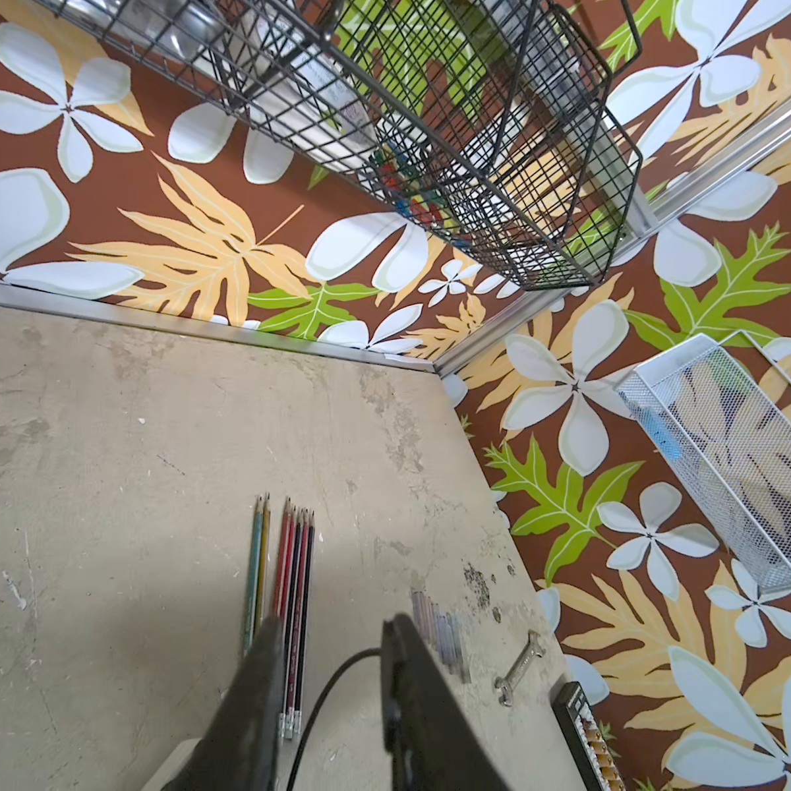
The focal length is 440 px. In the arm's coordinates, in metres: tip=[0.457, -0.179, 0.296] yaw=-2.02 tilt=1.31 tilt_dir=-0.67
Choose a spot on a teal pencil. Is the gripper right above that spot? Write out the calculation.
Teal pencil: at (257, 525)
Where the gripper would land: (20, 767)
Gap right in the image ≈ 0.126 m
Gap up in the image ≈ 0.176 m
Image right, in the arm's axes = (cos(yaw), sin(yaw)) = (cos(-2.02), sin(-2.02)) = (-0.434, -0.901)
Image up, in the arm's axes = (-sin(yaw), cos(yaw)) = (0.901, -0.434)
Move = gap right × image right + gap up × image up = 0.126 × (-0.434, -0.901) + 0.176 × (0.901, -0.434) = (0.104, -0.190) m
New position = tip + move = (0.457, -0.179) + (0.104, -0.190) = (0.561, -0.369) m
Distance to move = √(0.104² + (-0.190)²) = 0.217 m
Lined up (within 0.02 m)? 0.217 ≥ 0.02, so no
